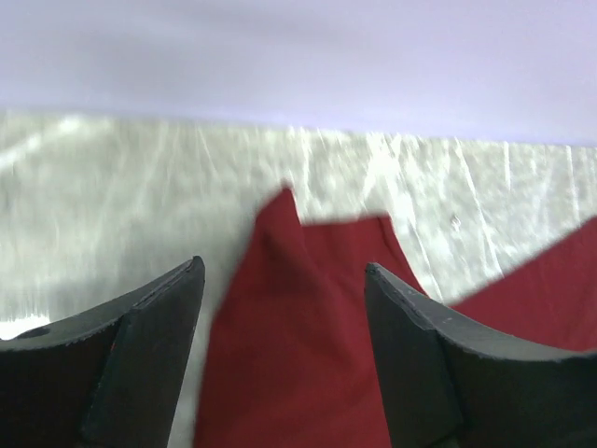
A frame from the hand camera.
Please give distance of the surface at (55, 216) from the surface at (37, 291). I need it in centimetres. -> 4.2 cm
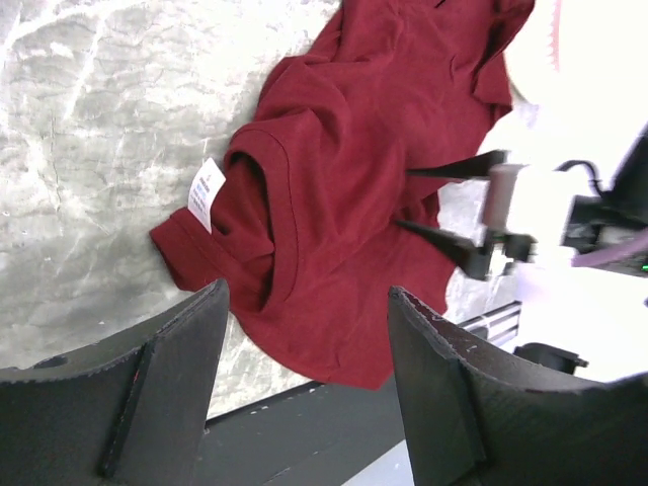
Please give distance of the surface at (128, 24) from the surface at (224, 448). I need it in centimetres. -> 27.3 cm
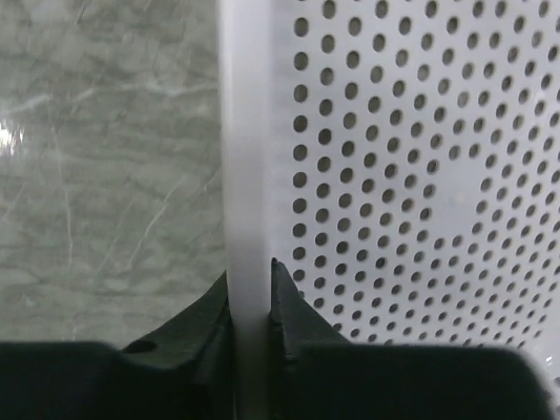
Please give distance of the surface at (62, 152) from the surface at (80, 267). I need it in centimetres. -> 5.0 cm
